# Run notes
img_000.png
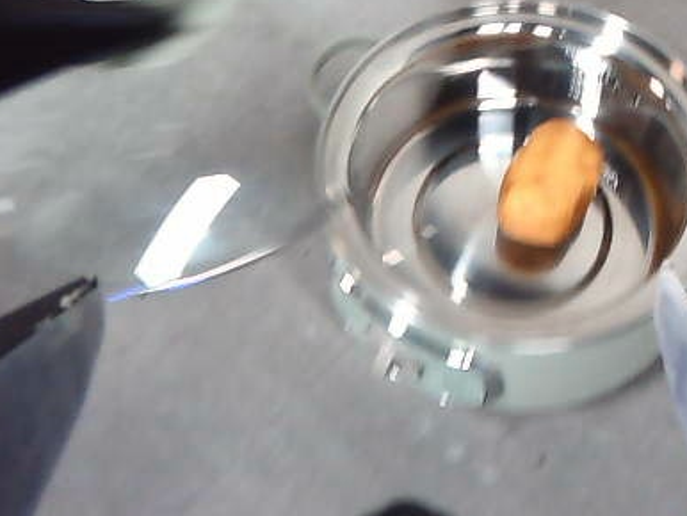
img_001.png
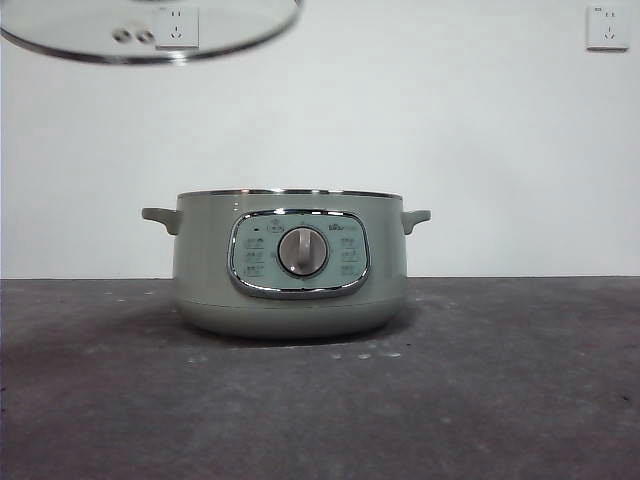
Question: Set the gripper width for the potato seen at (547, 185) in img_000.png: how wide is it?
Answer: The potato seen at (547, 185) in img_000.png is approximately 5.5 centimeters in width.

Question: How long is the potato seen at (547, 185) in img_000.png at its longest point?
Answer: The overall length of the potato seen at (547, 185) in img_000.png works out to 8.3 centimeters.

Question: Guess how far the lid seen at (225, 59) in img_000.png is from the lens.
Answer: The lid seen at (225, 59) in img_000.png lies at roughly 69.6 centimeters from the camera.

